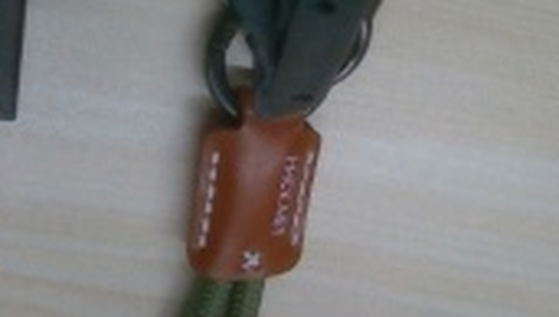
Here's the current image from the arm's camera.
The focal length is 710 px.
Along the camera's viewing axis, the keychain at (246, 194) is 5.7 inches out.
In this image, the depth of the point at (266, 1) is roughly 3.6 inches.
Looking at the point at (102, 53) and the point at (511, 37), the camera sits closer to the point at (102, 53).
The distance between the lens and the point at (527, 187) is 7.0 inches.
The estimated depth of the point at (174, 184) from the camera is 5.9 inches.
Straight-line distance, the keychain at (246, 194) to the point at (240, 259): 0.6 inches.
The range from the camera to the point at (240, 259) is 5.8 inches.
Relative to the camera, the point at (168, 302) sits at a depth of 6.3 inches.
